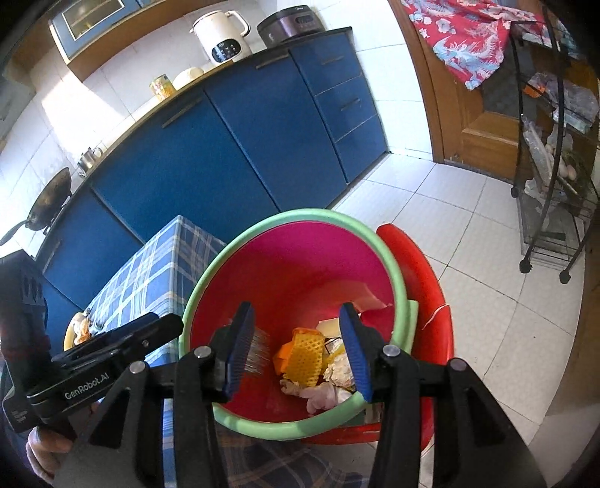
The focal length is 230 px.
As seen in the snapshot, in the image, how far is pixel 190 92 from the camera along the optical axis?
53.9 centimetres

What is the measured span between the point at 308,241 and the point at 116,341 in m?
0.245

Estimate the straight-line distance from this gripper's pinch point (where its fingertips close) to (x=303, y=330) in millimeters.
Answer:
292

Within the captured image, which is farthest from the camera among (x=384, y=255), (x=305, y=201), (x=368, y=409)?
(x=305, y=201)

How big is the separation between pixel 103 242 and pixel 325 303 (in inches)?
27.68

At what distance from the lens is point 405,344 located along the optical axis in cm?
15.7

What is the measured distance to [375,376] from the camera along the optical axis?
2.69 inches

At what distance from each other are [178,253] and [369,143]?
3.604ft

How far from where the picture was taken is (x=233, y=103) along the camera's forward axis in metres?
0.638

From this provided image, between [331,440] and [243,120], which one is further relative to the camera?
[243,120]

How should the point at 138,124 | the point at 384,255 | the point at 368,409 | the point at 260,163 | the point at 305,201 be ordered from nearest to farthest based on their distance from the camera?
the point at 384,255
the point at 368,409
the point at 138,124
the point at 260,163
the point at 305,201

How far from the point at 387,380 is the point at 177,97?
791mm

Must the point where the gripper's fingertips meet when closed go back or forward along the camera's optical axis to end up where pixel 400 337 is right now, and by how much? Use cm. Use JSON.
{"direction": "forward", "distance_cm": 2.8}

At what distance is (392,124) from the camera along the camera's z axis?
40.87 inches

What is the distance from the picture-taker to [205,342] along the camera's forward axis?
24.3 centimetres

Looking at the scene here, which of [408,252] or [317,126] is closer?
[408,252]

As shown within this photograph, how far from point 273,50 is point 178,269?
2.692 feet

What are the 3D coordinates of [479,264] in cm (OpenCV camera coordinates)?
(61.8, 5.2, 60.8)

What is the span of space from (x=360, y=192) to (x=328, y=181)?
195 millimetres

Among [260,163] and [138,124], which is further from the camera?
[260,163]

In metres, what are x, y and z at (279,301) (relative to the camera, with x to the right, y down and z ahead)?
(-0.031, 0.088, 0.377)

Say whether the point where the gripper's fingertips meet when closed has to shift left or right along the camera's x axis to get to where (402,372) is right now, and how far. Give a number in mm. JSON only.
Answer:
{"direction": "right", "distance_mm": 34}

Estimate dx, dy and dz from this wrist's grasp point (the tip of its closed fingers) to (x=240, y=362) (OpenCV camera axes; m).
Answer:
(-0.024, 0.008, -0.048)

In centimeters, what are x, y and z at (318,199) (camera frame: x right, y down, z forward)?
(9.4, -22.4, 103.7)

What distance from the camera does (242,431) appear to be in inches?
5.34

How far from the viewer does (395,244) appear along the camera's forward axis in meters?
0.257

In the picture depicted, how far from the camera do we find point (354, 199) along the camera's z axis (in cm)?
108.9
